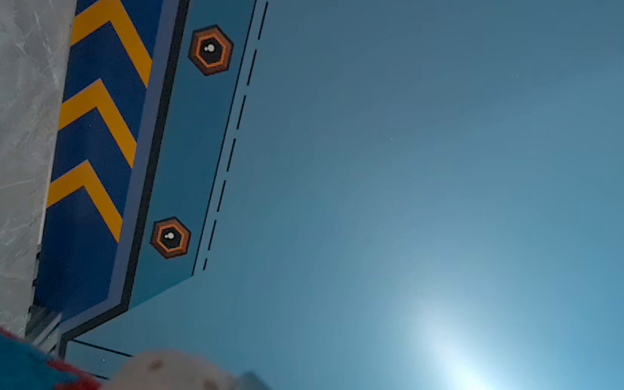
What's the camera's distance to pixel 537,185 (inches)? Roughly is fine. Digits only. 23
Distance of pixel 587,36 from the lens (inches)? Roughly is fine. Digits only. 21
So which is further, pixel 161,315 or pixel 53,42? pixel 161,315
